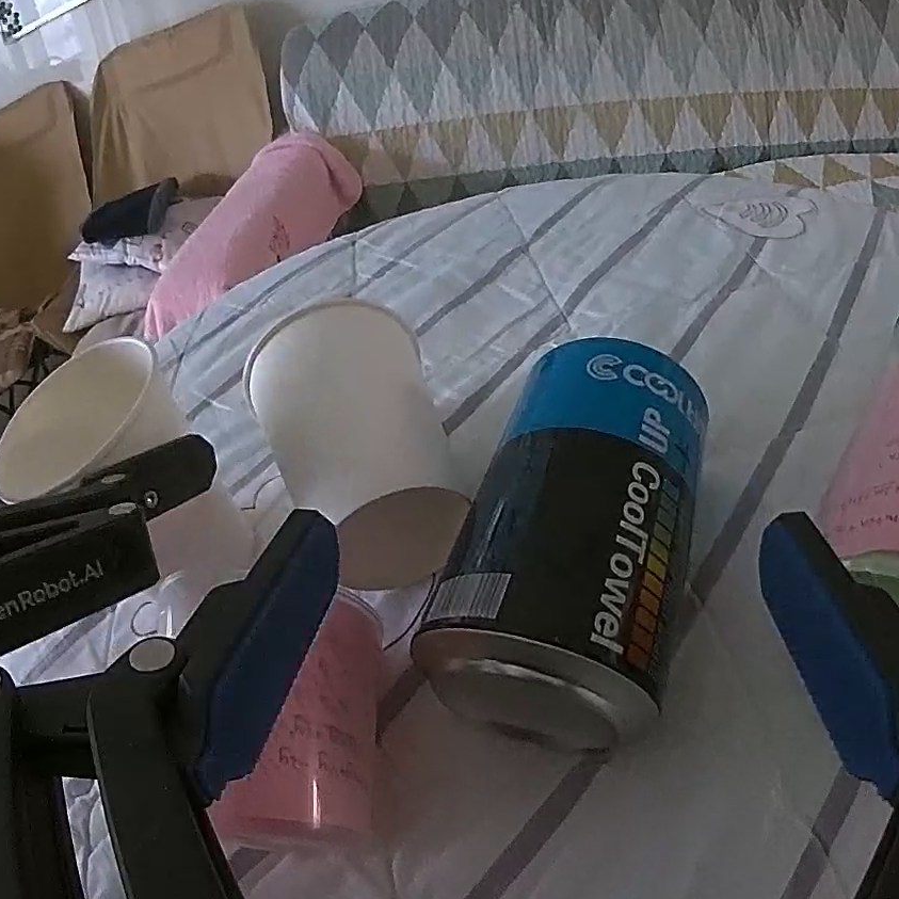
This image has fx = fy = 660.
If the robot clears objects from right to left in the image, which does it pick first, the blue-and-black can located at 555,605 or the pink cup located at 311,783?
the blue-and-black can
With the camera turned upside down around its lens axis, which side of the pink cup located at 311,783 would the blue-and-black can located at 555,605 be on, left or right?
left
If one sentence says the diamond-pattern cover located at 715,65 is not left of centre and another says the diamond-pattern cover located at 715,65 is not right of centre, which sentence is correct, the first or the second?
the first
